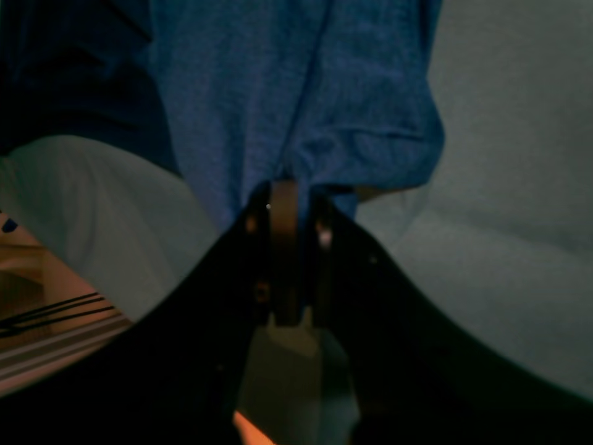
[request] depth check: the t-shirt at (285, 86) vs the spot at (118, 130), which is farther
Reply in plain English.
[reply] From the camera's viewpoint, the farther of the t-shirt at (285, 86) and the spot at (118, 130) is the spot at (118, 130).
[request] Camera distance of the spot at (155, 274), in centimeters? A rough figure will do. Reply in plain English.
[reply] Measured from the camera, the spot at (155, 274) is 28 cm away.
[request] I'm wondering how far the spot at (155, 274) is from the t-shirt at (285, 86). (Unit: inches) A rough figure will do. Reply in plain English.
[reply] A straight line from the t-shirt at (285, 86) to the spot at (155, 274) would be 8 in long.
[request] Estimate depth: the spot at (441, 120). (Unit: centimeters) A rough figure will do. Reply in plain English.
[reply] The distance between the lens and the spot at (441, 120) is 13 cm.
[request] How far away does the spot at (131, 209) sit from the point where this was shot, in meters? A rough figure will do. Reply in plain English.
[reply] The spot at (131, 209) lies at roughly 0.30 m from the camera.
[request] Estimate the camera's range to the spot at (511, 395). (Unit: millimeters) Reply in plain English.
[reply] The spot at (511, 395) has a depth from the camera of 47 mm.
